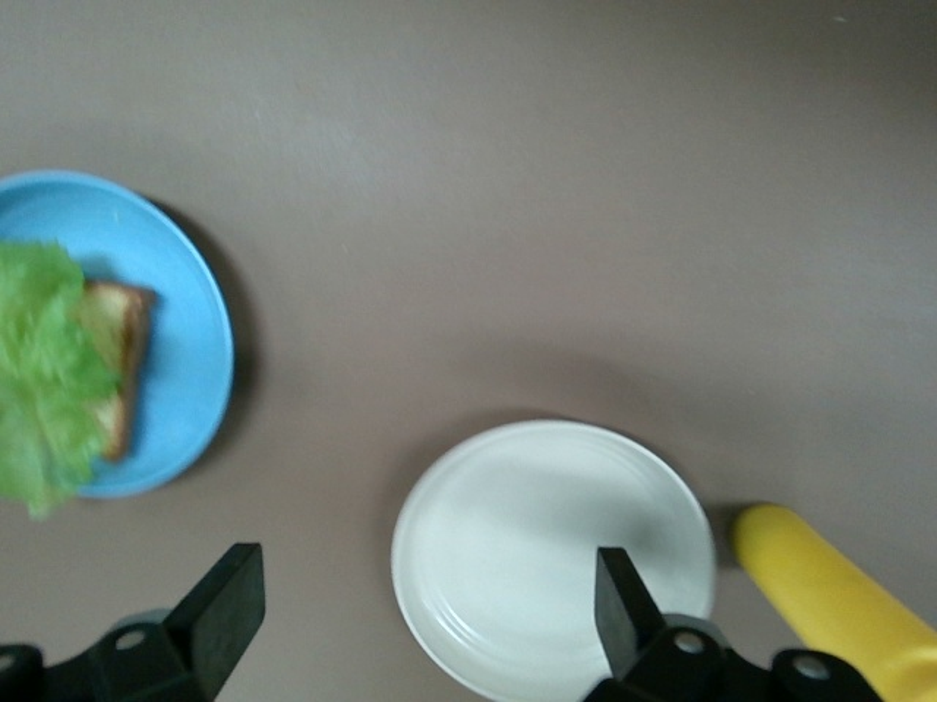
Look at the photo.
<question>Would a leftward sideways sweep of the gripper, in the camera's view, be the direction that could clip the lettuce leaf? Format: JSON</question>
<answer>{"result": "yes"}</answer>
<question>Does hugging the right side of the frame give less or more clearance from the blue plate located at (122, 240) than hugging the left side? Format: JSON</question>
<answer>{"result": "more"}</answer>
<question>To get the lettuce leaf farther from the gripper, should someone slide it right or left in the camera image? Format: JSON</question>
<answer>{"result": "left"}</answer>
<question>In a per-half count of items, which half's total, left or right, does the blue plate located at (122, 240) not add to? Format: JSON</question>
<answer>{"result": "right"}</answer>
